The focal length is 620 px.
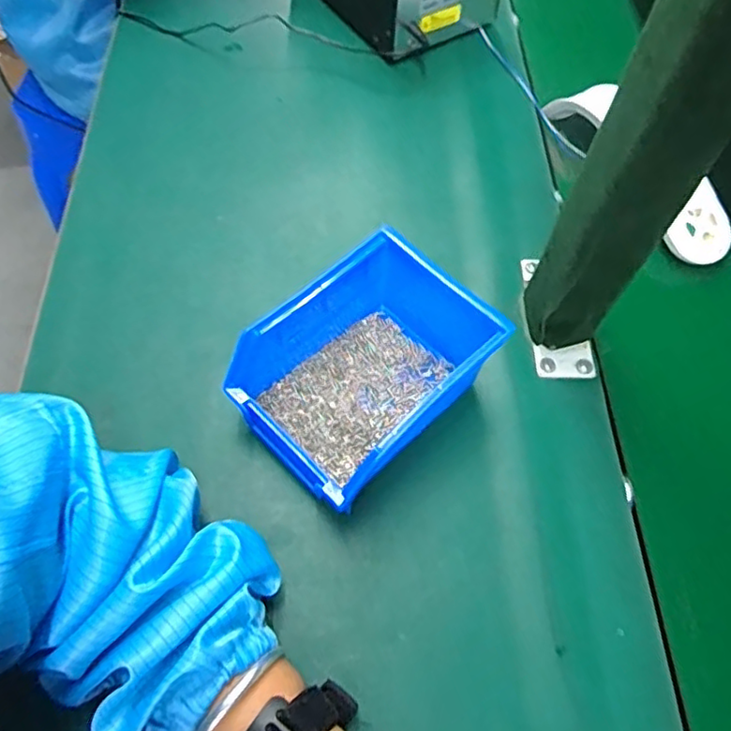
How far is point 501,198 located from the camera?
49.3 cm

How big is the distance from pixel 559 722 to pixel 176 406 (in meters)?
0.291

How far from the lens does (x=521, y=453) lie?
39.8 cm

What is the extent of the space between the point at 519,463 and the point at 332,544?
0.422 ft

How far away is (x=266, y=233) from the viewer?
0.483 metres

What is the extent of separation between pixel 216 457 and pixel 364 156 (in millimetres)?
279

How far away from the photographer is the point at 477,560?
1.193 feet

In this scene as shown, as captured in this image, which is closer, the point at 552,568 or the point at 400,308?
the point at 552,568

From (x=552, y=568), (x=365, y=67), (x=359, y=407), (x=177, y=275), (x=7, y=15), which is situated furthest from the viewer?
(x=7, y=15)

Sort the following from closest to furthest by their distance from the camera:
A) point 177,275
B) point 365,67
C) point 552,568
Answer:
point 552,568 → point 177,275 → point 365,67

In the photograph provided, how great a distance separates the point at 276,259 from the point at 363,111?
0.168 metres

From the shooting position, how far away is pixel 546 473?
0.393 m

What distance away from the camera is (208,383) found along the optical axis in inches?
16.45

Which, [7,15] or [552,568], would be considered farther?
[7,15]

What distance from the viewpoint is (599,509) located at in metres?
0.386

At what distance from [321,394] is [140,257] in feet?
0.610

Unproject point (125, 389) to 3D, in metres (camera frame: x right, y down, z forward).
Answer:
(-0.161, 0.016, 0.414)

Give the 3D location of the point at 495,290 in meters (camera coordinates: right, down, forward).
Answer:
(0.096, -0.055, 0.457)

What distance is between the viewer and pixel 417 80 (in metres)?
0.559

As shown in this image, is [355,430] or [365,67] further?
[365,67]

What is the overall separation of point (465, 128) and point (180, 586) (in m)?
0.420

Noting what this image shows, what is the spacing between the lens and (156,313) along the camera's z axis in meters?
0.443

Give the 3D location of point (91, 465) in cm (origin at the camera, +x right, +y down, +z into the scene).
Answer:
(-13.3, 4.8, 29.9)
